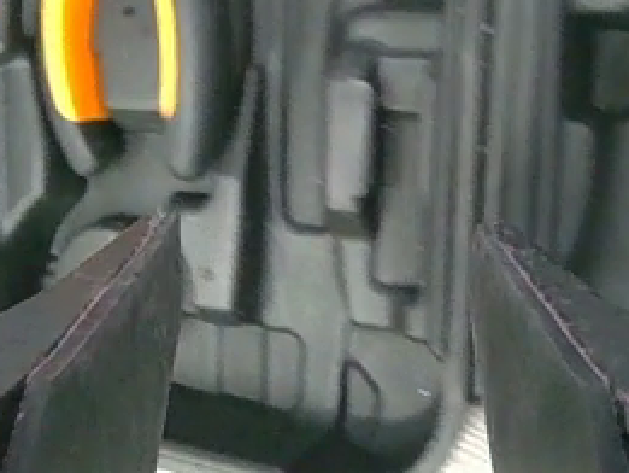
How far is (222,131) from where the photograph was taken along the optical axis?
9.46 inches

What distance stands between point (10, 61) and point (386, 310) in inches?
4.79

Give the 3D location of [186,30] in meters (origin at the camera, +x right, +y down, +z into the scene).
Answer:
(-0.032, -0.052, 0.233)

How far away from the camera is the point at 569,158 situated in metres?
0.20

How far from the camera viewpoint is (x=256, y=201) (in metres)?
0.24

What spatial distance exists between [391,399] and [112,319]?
0.471 feet

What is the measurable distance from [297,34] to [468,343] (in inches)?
3.47

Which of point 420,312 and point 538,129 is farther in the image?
point 420,312

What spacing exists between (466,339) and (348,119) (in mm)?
57

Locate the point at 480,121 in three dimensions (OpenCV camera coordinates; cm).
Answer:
(3.7, -2.5, 20.6)

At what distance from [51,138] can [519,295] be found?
184 millimetres

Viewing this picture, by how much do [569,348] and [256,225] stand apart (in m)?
0.16

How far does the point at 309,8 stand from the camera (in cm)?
23.7

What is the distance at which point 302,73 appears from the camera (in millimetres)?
238

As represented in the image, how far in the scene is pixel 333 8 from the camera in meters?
0.23

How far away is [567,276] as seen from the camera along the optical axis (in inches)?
4.58

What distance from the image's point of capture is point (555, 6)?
19.3 centimetres

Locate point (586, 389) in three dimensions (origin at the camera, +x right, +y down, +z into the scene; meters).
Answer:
(0.023, 0.013, 0.082)

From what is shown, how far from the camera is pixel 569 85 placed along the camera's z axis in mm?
196
